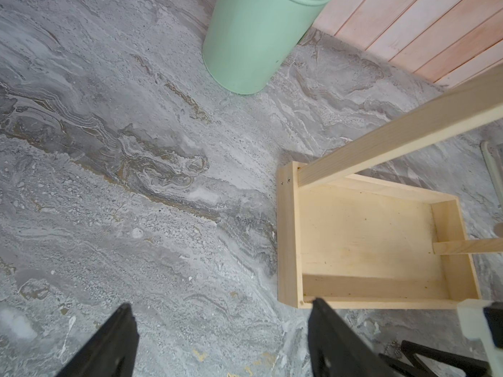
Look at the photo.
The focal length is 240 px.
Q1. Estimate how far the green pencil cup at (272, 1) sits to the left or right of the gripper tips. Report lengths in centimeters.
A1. right: 4 centimeters

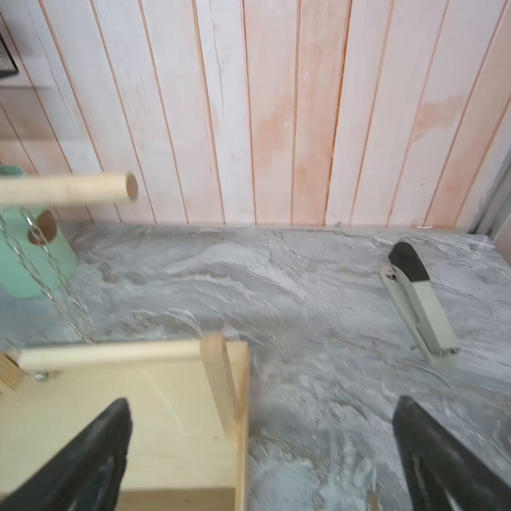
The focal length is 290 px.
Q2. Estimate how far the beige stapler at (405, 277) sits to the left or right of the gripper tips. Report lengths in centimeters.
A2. right: 19 centimeters

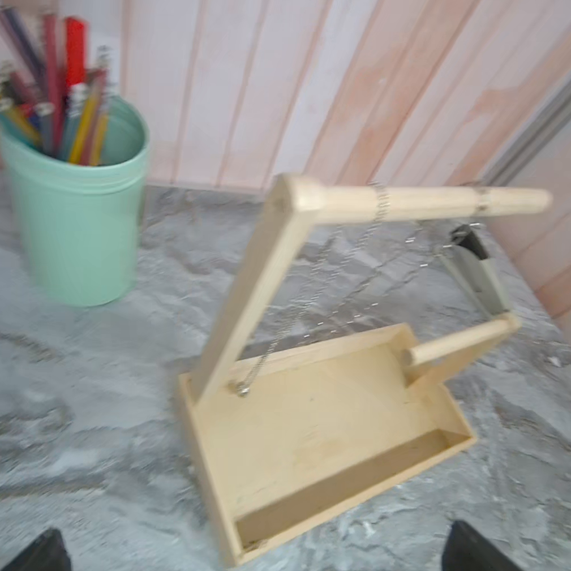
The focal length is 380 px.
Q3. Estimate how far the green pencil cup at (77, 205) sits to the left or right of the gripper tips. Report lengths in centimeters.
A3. left: 13 centimeters

